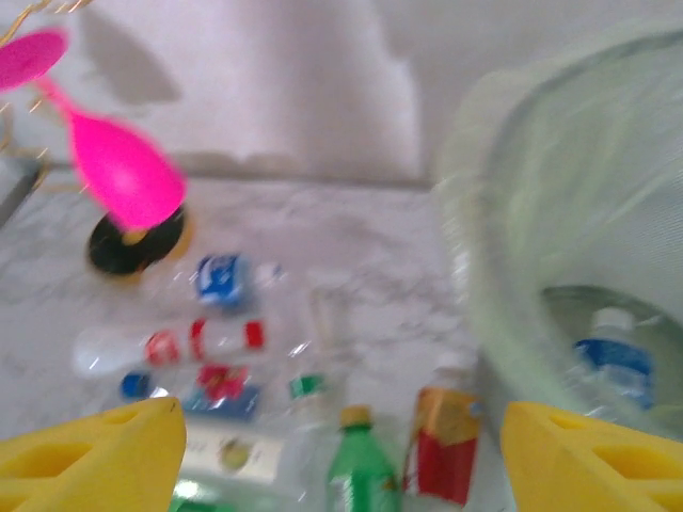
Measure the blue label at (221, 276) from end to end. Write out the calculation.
True size ~ 5.8 cm
Opposite edges: (221, 255), (221, 305)
Size in the image = 305 - 255 = 50 px
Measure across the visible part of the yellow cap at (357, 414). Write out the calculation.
True size ~ 3.1 cm
Opposite edges: (339, 417), (371, 413)
Size in the image = sqrt((371 - 339)**2 + (417 - 413)**2) = 32 px
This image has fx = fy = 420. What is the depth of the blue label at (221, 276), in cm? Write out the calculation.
Distance from the camera = focal length * true size / size in the image = 420 * 5.8 / 50 = 48.7 cm
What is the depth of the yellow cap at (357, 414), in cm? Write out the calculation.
Distance from the camera = focal length * true size / size in the image = 420 * 3.1 / 32 = 40.7 cm
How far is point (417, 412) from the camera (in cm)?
37.3
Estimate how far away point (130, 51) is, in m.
0.510
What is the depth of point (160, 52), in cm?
50.2
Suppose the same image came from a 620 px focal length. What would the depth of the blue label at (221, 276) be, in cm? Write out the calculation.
Distance from the camera = focal length * true size / size in the image = 620 * 5.8 / 50 = 71.9 cm
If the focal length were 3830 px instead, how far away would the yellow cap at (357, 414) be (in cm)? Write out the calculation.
Distance from the camera = focal length * true size / size in the image = 3830 * 3.1 / 32 = 371.0 cm
